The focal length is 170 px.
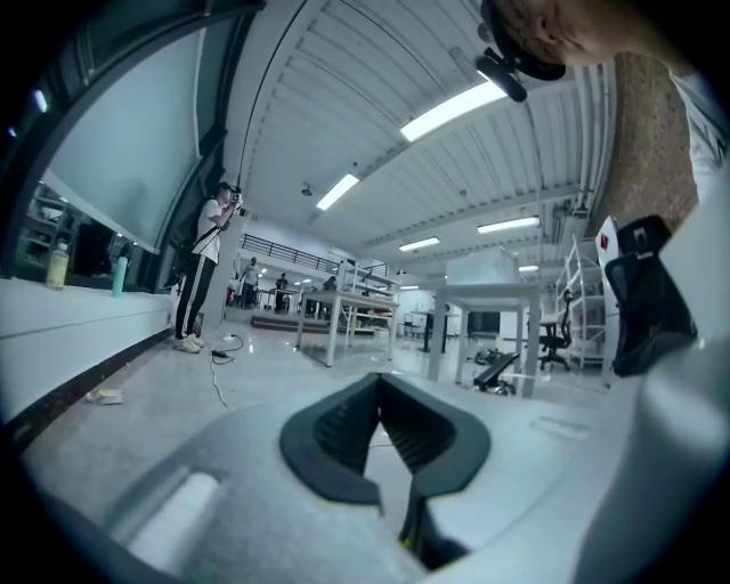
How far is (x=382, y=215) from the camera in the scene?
3555 mm

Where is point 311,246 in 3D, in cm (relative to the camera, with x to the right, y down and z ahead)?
(-187.7, -137.7, 520.6)

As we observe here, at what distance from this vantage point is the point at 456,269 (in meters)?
1.11

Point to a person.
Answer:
[207, 275]

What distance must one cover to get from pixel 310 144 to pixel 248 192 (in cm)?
202.1

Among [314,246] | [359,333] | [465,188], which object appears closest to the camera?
[465,188]

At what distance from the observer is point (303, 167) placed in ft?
7.74

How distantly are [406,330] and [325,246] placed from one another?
3.68m

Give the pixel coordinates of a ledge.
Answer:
(80,314)

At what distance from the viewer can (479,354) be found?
7.313 ft

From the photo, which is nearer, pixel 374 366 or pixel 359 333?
pixel 374 366

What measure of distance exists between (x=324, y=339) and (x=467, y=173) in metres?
3.62

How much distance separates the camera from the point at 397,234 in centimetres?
416.5

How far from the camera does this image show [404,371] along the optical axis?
5.560 ft

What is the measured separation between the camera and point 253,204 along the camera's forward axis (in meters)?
3.34

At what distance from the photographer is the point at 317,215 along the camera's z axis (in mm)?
3695

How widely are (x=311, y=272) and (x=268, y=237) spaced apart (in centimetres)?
171.1

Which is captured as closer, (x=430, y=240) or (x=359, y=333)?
(x=430, y=240)

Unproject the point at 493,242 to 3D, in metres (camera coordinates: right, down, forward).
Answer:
(3.169, -1.245, 3.837)
